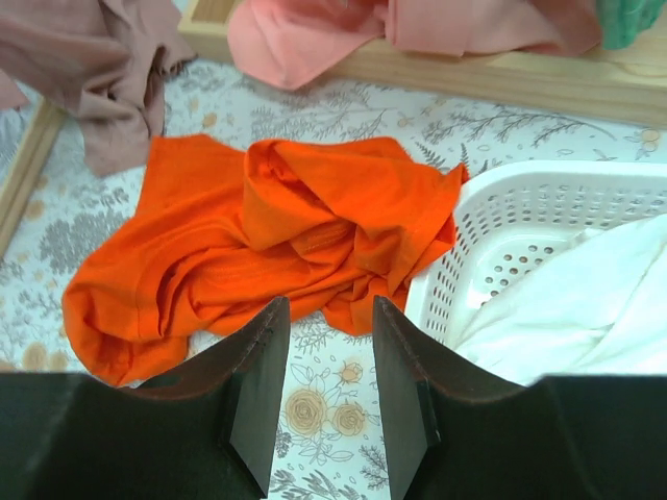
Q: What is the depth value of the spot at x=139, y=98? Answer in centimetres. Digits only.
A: 50
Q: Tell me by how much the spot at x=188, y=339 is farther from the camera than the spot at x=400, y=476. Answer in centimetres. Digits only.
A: 33
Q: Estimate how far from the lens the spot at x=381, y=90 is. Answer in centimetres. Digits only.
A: 42
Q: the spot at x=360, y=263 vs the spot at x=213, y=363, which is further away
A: spot at x=360, y=263
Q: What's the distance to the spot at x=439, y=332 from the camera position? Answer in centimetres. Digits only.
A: 31
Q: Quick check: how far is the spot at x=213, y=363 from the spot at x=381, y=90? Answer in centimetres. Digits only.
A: 39
